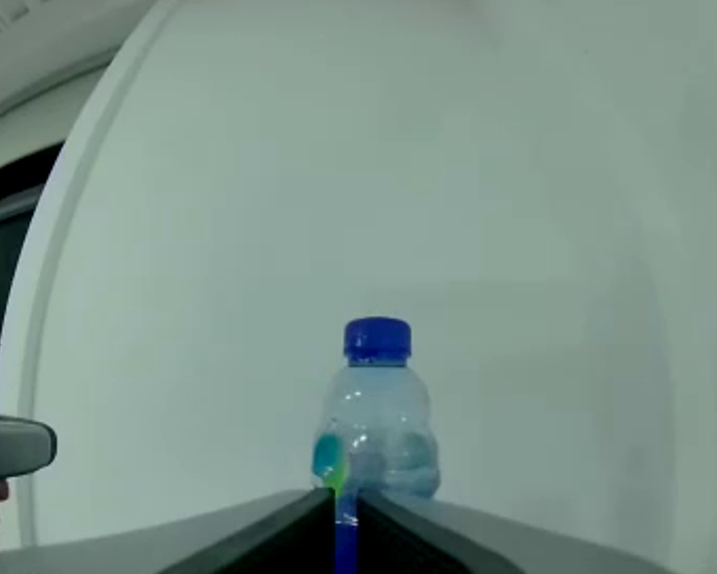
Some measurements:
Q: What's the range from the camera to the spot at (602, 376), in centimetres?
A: Roughly 36.0 cm
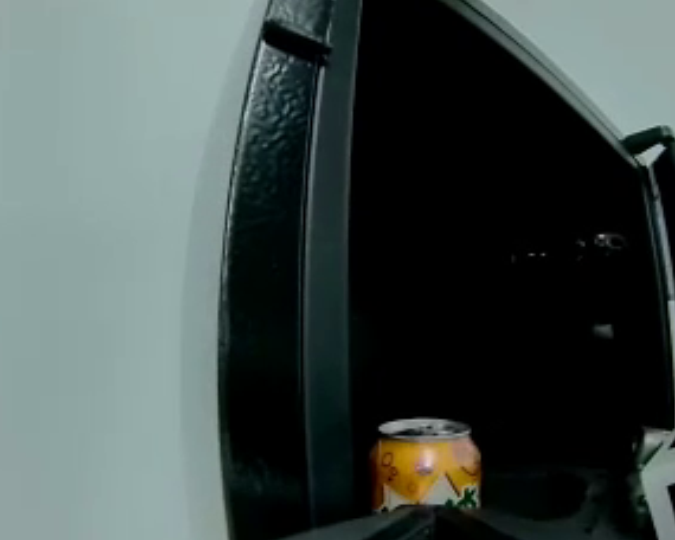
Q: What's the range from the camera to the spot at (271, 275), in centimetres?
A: Roughly 9.4 cm
